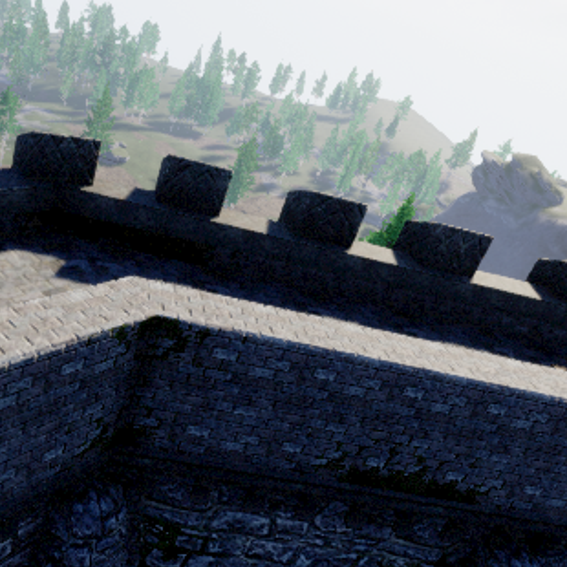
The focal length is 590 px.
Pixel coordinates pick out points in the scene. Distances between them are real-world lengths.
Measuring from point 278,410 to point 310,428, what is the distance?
658mm

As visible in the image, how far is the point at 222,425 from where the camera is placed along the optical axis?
925 cm

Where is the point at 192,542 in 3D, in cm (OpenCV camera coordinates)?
(-177, 490, 1116)

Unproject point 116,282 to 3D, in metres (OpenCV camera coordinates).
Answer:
(-2.51, -0.01, 8.44)

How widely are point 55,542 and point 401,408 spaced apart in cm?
602

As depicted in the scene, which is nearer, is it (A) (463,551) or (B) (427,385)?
(B) (427,385)

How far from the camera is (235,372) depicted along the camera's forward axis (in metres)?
8.80

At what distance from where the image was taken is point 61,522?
30.5 ft

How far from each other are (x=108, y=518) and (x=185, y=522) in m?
1.72

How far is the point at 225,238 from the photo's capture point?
1208cm

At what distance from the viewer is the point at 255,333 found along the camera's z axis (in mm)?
8566

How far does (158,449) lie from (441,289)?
7418 millimetres

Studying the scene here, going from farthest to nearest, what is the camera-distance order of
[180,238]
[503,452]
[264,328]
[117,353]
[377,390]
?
1. [180,238]
2. [503,452]
3. [377,390]
4. [264,328]
5. [117,353]

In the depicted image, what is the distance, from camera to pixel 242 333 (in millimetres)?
8507

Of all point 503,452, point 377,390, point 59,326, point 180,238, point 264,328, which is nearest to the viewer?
point 59,326

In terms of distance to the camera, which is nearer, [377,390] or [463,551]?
[377,390]

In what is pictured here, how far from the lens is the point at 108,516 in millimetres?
9657

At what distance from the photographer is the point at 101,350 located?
746 cm

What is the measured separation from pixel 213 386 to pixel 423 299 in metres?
6.47

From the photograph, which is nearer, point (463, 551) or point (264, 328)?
point (264, 328)

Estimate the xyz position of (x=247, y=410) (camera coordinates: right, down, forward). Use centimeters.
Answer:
(-60, 197, 919)

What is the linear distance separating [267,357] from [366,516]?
15.3 feet

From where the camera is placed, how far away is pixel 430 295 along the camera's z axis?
1366 centimetres
